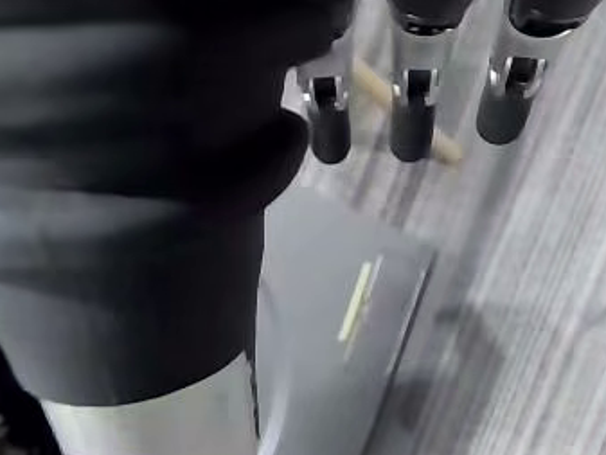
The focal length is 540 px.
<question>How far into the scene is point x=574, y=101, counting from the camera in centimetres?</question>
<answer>62.7 centimetres from the camera.</answer>
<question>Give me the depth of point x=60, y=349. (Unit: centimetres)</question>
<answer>The camera is 6.4 centimetres from point x=60, y=349.</answer>
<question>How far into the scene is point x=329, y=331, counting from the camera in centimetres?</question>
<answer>58.8 centimetres or so.</answer>
